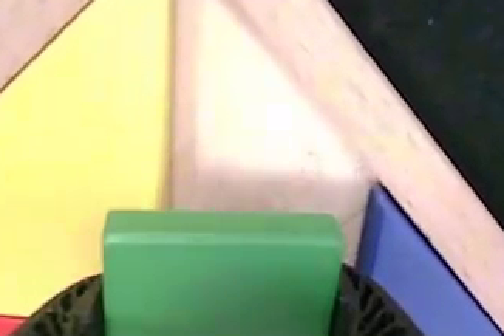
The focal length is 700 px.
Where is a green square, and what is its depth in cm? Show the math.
Location: (220, 299)
Edges: (105, 312), (330, 312)
Apparent size = 330 - 105 = 225 px
Physical size ≈ 3.8 cm
Depth = focal length · physical size / apparent size = 700 · 3.8 / 225 = 11.8 cm
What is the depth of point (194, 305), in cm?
11.7
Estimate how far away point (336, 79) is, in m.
0.11
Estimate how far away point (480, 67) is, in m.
0.12
